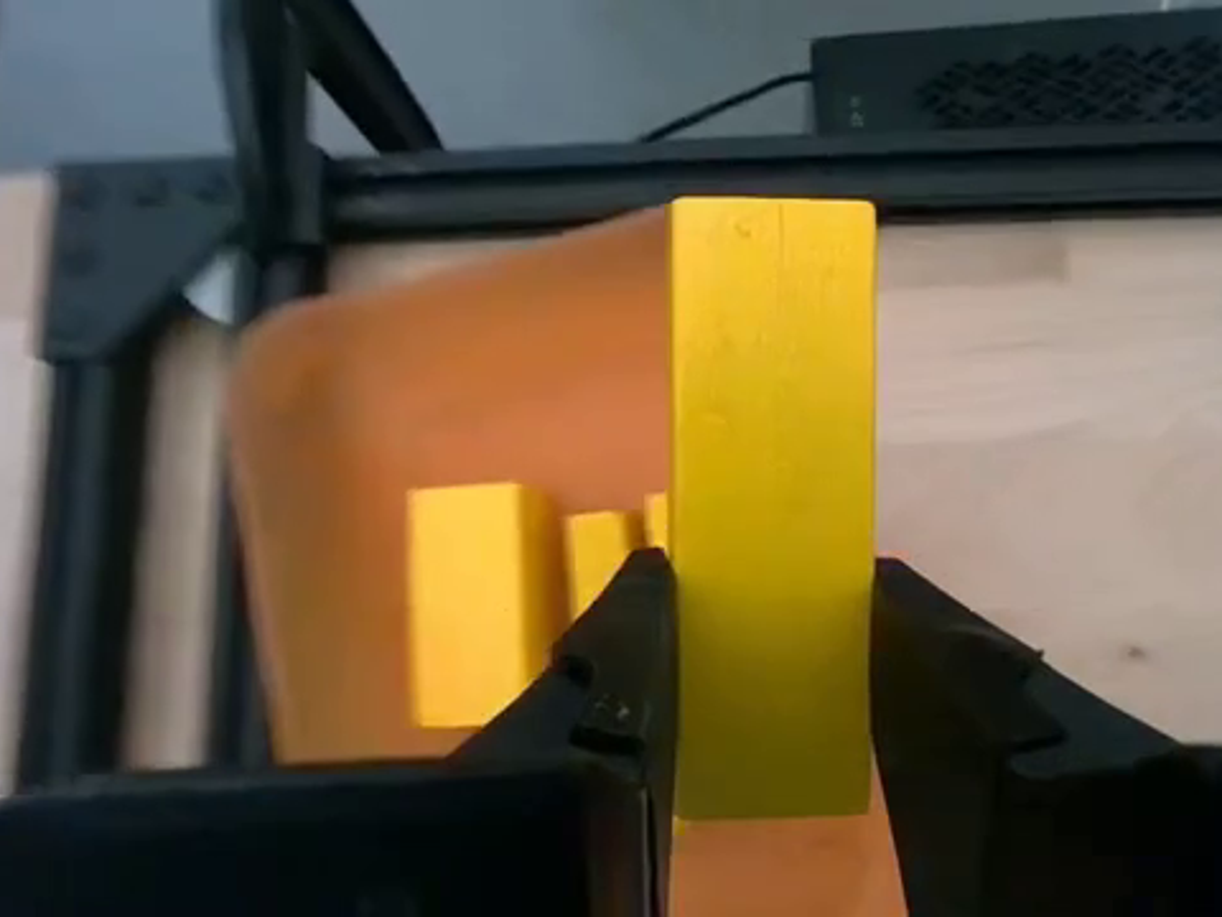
**What's the yellow block's width?**
Around 0.023 m

**How long is the yellow block, measured along its longest visible side?**
Around 0.070 m

**Estimate how far from the lens the yellow block is.**
Around 0.094 m

